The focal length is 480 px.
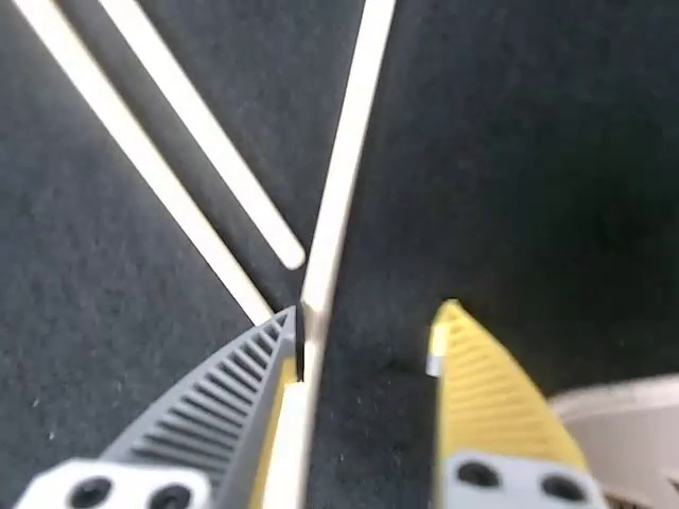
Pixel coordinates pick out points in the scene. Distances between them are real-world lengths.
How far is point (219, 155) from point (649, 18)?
101mm

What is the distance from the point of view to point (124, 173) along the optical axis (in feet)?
0.379

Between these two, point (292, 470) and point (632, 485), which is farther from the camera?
point (292, 470)

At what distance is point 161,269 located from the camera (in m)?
0.125

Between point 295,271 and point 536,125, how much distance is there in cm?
6.8

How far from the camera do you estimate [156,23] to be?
104 mm

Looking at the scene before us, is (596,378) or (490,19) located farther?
(596,378)

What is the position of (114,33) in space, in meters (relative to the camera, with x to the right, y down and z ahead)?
(-0.046, -0.046, 0.104)

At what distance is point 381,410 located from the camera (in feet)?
0.469

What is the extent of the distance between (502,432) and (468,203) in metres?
0.056

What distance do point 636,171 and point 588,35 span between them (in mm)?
35

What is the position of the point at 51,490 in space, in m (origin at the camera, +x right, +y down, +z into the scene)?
(-0.039, 0.034, 0.068)

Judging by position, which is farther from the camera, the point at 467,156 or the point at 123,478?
the point at 467,156

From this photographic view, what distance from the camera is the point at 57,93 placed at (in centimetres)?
10.9

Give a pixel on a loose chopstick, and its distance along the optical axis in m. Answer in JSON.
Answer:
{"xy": [340, 180], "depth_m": 0.117}

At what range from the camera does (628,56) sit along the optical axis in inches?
4.28

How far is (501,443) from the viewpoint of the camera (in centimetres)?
8.3

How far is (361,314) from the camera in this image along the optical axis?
0.131 m
